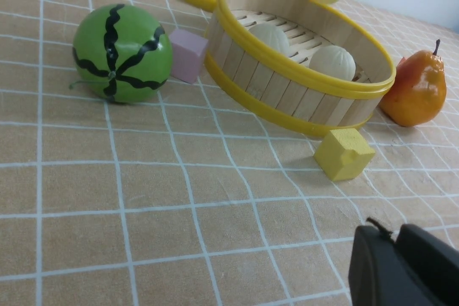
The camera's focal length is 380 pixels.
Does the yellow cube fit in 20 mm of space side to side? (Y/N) N
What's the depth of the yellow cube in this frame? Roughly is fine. The depth is 344 mm.
